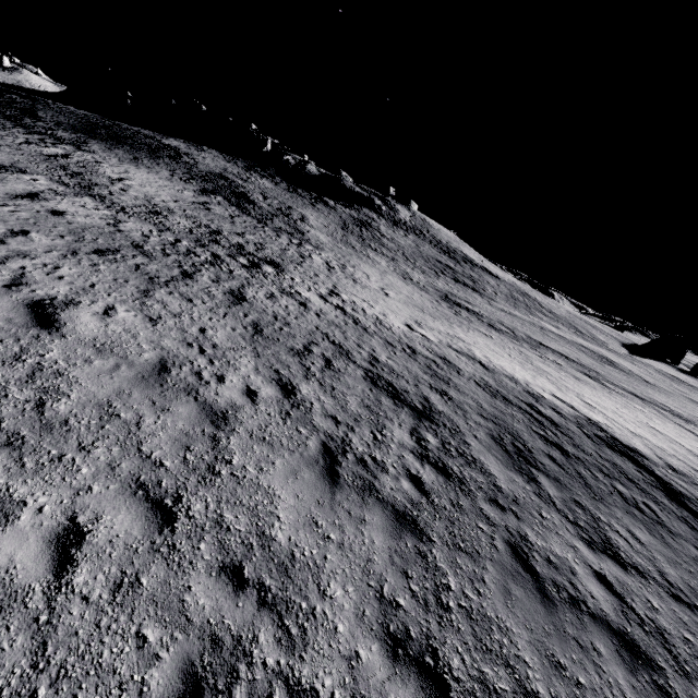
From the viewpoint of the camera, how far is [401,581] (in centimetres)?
535

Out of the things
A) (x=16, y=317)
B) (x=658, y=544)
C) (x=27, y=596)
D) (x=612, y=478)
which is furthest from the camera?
(x=612, y=478)

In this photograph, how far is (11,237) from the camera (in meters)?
10.4

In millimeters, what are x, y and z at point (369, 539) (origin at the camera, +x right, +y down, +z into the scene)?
(334, 3148, 5773)

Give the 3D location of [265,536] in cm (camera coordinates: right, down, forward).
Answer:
(-123, 275, 514)

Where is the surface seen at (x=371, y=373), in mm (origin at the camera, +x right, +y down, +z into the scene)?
(727, 798, 11344)

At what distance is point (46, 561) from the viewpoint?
12.8 feet

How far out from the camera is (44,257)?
997cm

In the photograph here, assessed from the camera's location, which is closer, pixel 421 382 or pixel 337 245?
pixel 421 382

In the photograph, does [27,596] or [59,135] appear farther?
[59,135]

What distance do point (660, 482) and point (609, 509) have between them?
4.62 metres

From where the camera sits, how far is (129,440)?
18.6 ft

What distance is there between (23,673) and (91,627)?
1.72ft

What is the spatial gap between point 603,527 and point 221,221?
93.1 ft

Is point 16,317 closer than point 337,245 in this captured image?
Yes

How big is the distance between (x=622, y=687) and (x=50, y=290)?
13504 mm

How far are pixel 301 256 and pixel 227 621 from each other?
24.5 metres

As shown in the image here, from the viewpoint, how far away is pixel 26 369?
6098 millimetres

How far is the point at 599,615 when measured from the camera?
6164 mm

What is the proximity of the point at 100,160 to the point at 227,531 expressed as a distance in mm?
37704

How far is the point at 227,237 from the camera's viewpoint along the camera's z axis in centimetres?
2314

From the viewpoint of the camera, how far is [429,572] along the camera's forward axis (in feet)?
18.6

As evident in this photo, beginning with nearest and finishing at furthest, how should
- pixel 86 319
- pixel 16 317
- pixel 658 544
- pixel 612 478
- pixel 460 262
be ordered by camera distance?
pixel 16 317, pixel 86 319, pixel 658 544, pixel 612 478, pixel 460 262
